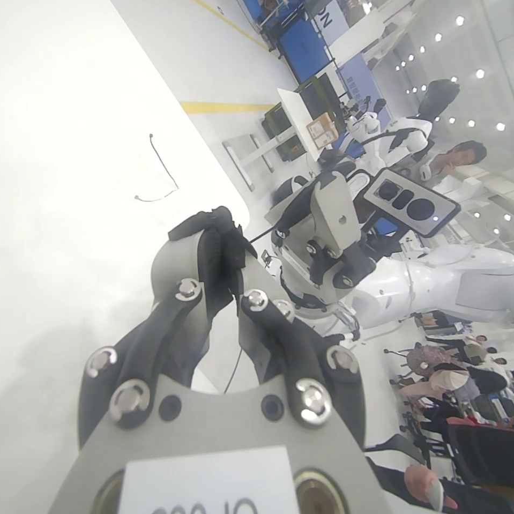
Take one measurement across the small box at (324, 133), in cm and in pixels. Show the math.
Actual size: about 23.3 cm
Edges: (316, 119), (330, 143)
Size in the image = sqrt((330 - 316)^2 + (143 - 119)^2) = 28 px
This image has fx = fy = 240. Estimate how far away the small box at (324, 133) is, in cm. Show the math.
Depth = focal length * actual size / size in the image = 240 * 23.3 / 28 = 199.7 cm
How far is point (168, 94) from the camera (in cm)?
51.9
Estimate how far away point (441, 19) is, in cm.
479.0
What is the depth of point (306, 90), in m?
2.757
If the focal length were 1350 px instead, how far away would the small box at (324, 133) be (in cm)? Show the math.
Depth = focal length * actual size / size in the image = 1350 * 23.3 / 28 = 1123.4 cm
